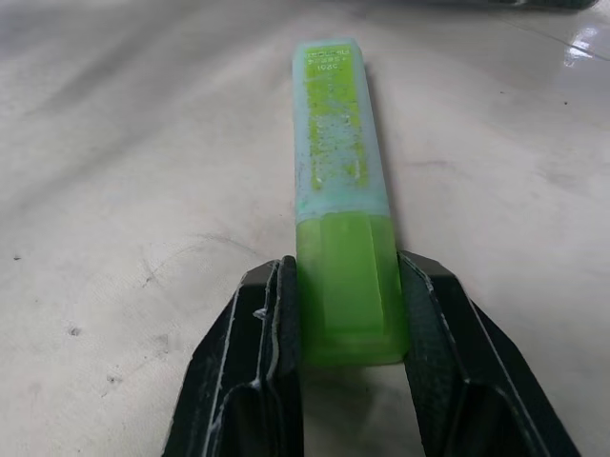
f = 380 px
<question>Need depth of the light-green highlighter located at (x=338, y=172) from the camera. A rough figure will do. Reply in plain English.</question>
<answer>Estimated at 10cm.</answer>
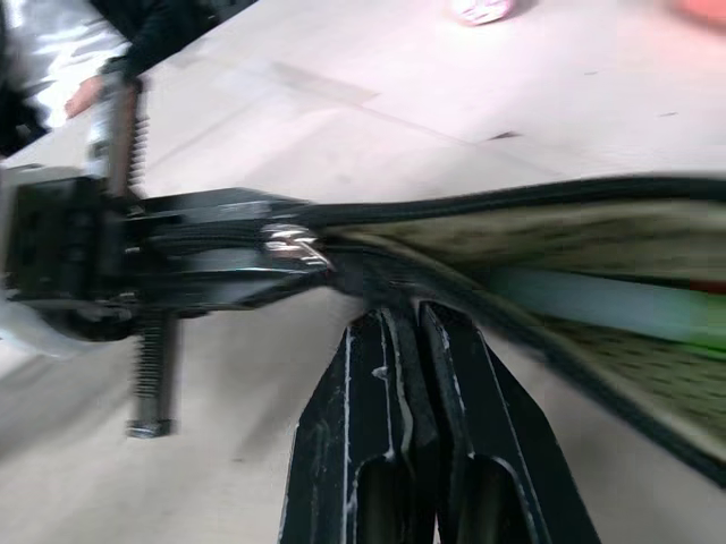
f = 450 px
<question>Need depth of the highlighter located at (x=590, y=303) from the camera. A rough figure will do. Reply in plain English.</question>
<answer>Estimated at 10cm.</answer>
